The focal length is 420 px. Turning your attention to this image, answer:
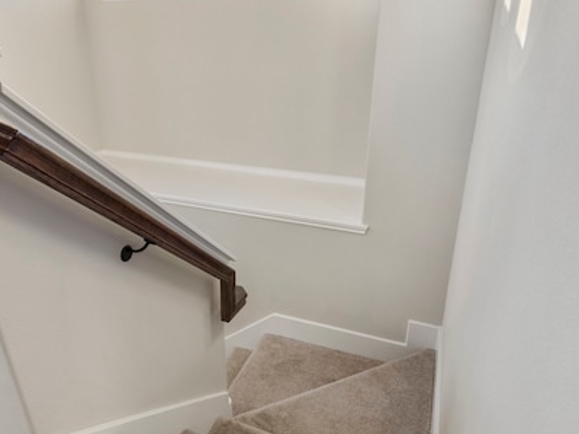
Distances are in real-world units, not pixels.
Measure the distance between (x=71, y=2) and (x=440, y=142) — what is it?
10.6ft

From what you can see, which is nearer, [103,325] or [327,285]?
[103,325]

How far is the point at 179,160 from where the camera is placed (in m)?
3.72

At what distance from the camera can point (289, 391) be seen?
8.45 ft

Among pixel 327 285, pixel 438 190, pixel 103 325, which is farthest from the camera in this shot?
pixel 327 285

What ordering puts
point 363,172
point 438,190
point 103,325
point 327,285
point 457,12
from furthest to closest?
point 363,172 → point 327,285 → point 438,190 → point 457,12 → point 103,325

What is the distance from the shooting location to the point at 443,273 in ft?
7.88

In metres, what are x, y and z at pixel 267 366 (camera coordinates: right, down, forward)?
(-0.14, 0.96, 2.73)

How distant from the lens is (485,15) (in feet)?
6.13

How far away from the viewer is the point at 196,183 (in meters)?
3.26

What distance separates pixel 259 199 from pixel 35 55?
2188 mm

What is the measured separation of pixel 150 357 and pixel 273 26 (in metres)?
2.51

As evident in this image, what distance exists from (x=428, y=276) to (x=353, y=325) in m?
0.61

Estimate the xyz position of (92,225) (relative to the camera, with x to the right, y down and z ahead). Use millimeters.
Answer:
(-493, 20, 1025)

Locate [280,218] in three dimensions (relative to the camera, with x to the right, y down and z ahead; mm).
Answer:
(-58, 5, 2639)

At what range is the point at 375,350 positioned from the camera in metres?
2.75

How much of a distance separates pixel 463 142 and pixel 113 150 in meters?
3.17

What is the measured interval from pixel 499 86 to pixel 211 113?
2499mm

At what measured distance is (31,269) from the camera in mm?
899

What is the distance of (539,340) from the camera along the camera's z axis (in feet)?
2.33

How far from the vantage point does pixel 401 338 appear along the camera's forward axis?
2.67 metres

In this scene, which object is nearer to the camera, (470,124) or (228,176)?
(470,124)
